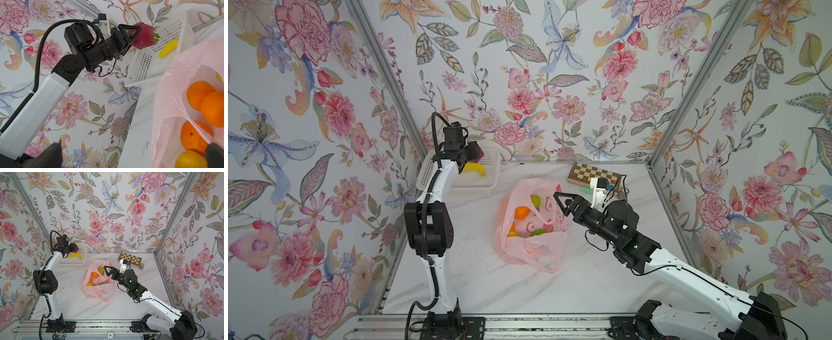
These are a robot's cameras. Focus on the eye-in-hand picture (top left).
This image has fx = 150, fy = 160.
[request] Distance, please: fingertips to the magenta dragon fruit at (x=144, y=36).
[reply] about 17.4 inches
